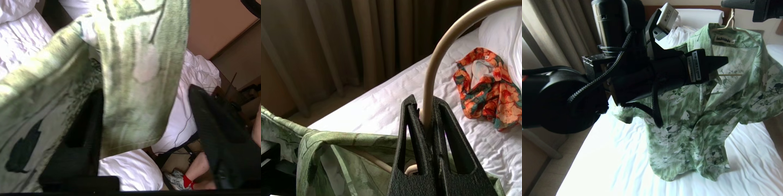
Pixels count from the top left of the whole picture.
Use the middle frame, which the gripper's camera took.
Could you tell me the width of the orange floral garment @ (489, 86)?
0.237 metres

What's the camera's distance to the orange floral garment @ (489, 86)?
0.934 metres

